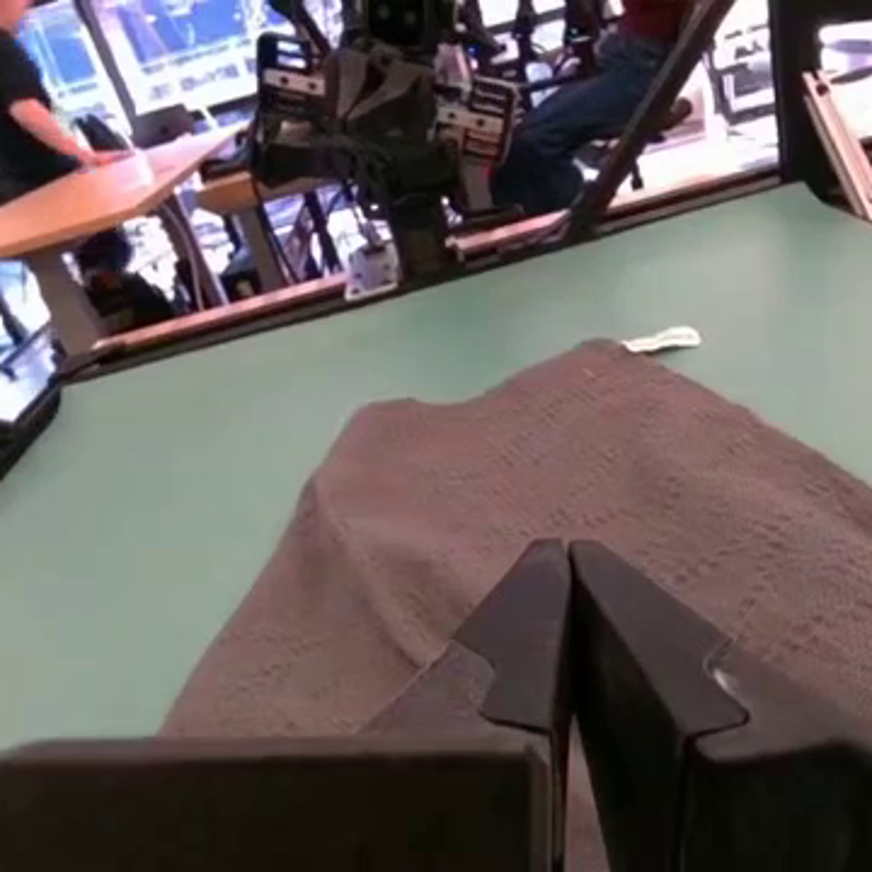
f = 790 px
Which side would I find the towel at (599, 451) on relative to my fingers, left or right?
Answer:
Right!
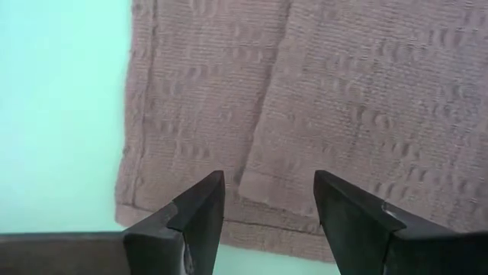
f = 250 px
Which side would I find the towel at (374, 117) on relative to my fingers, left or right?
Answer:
Right!
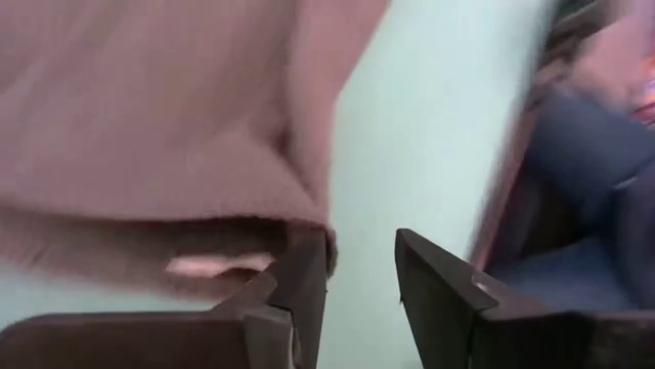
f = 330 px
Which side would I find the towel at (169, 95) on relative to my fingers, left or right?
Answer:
Left!
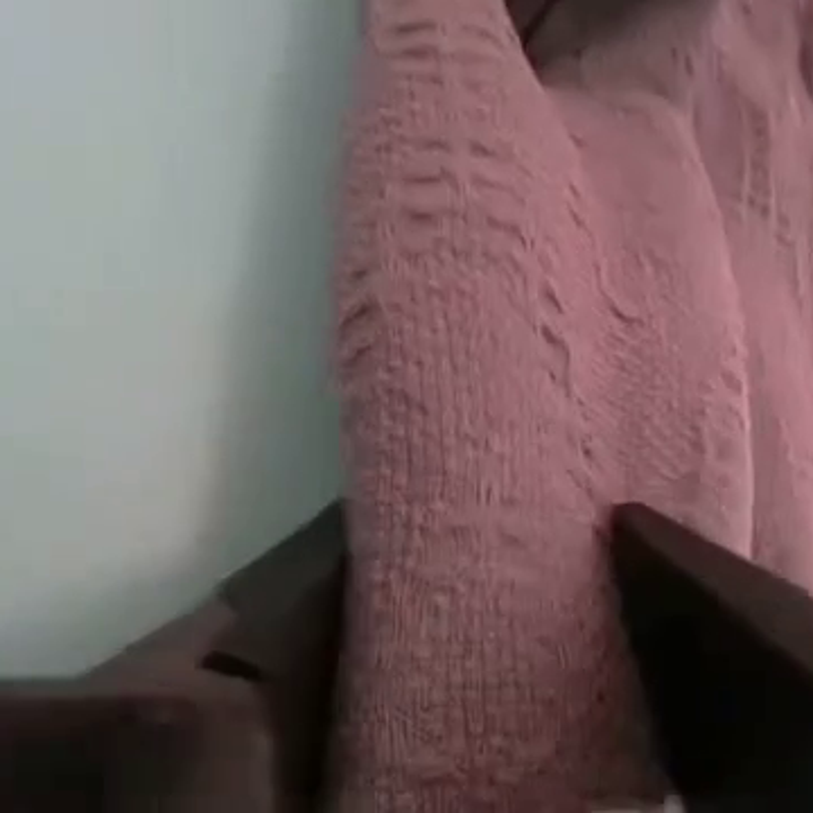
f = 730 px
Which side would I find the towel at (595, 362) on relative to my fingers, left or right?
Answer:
Right!
